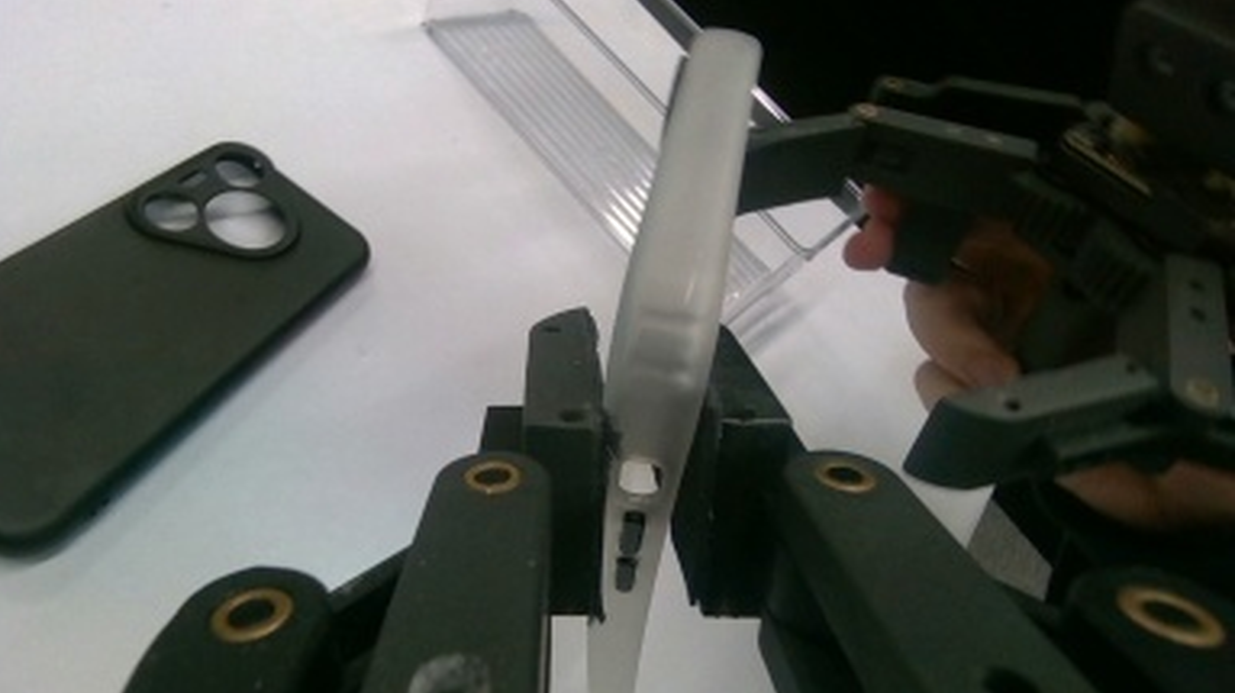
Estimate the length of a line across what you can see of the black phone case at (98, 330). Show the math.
Physical span ~ 7.6 cm
Edges: (24, 249), (180, 420)
Apparent span = sqrt((180 - 24)**2 + (420 - 249)**2) = 231 px
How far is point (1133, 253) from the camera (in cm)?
16.4
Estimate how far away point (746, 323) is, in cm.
39.4
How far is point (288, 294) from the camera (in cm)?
25.7
